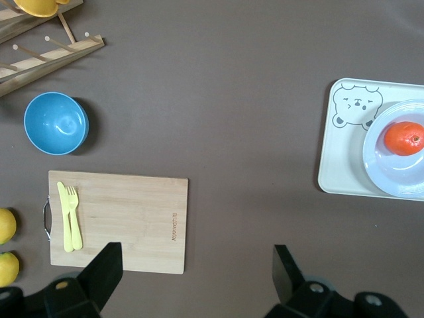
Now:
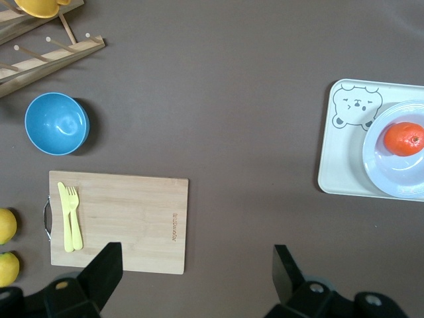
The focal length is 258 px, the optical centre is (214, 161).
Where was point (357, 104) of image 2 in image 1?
[357, 103]
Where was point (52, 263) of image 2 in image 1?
[52, 263]
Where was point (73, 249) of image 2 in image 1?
[73, 249]
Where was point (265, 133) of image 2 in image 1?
[265, 132]
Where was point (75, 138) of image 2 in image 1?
[75, 137]
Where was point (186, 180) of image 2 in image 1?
[186, 180]
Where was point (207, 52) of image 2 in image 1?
[207, 51]
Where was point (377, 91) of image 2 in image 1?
[378, 90]
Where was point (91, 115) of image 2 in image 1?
[90, 115]
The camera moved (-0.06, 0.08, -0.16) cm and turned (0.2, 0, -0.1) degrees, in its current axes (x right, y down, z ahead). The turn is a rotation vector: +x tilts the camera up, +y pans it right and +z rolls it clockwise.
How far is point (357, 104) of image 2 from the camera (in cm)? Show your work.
Match in image 1: (357, 103)
Lens distortion: small
Without the rotation = (357, 103) rotated by (-0.2, 0, 0.1) degrees = (357, 104)
Shift in x = 357 - 357 = 0 px, too small to triangulate
Estimated depth ≈ 58.9 cm
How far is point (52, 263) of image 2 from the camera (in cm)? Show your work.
Match in image 1: (52, 263)
Lens distortion: small
Without the rotation = (52, 263) rotated by (-0.2, 0, 0.1) degrees = (52, 264)
Shift in y = 264 - 263 = 1 px, too small to triangulate
Estimated depth ≈ 63.1 cm
